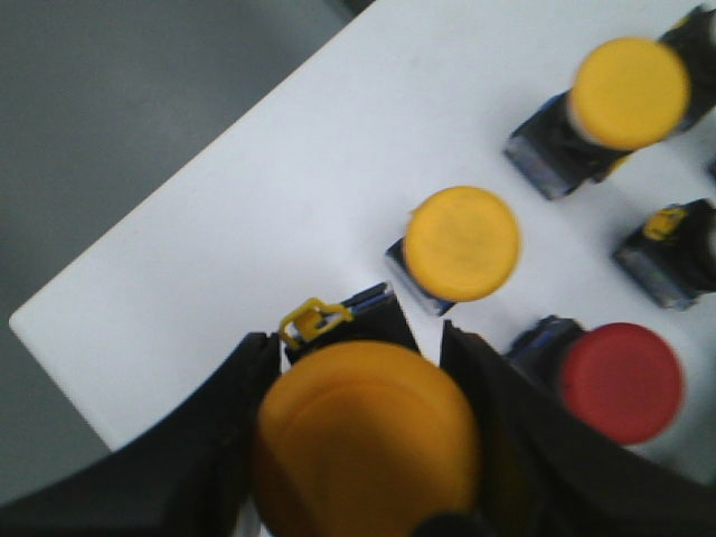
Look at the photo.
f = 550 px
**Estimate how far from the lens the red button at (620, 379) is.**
approx. 16.9 cm

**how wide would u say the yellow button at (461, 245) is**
approx. 3.8 cm

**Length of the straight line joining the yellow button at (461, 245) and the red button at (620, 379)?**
approx. 6.3 cm

